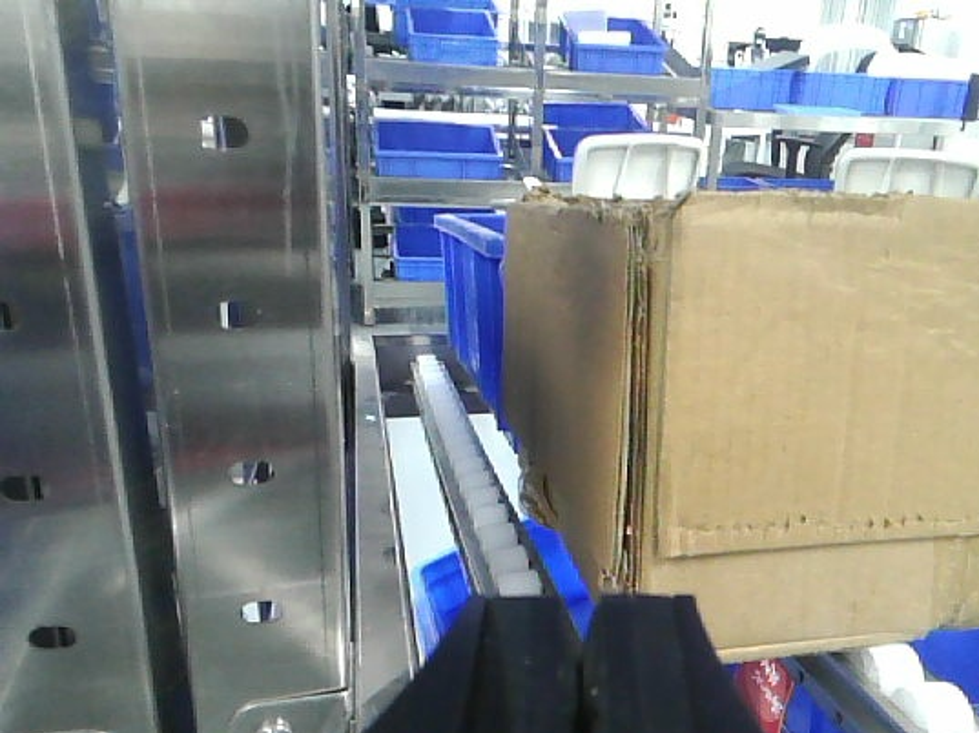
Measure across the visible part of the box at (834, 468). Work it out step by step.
Real size ≈ 19.0 cm
Endpoints: (834, 196), (834, 648)
Apparent size = 648 − 196 = 452 px
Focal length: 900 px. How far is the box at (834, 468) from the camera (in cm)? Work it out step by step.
Depth = focal length × real size ÷ apparent size = 900 × 19.0 ÷ 452 = 37.8 cm
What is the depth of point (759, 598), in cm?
37.1
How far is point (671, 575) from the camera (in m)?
0.363
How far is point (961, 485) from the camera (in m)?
0.373
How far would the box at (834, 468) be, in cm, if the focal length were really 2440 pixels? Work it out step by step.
Depth = focal length × real size ÷ apparent size = 2440 × 19.0 ÷ 452 = 102.6 cm
